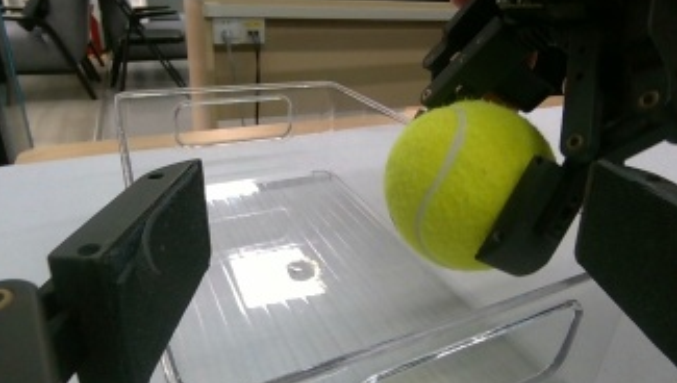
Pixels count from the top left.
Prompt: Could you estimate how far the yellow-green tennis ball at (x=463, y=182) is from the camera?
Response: 15.2 centimetres

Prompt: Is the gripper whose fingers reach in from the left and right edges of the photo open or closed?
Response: It is open.

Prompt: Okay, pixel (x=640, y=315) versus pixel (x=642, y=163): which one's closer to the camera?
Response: pixel (x=640, y=315)

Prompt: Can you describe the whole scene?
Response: A clear plastic bin with handle cutouts sits on a light-coloured table, and a yellow-green tennis ball is held by a black robotic gripper on the right. Two black gripper fingers reach in from the left and right edges of the view. In the background there are dark chairs and a wooden panel with outlets and a cord plugged in.

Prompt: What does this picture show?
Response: It shows a robot's-eye view of a tennis ball held by a black gripper near a clear plastic bin on a table.

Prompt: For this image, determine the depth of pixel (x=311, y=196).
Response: 36.5 centimetres

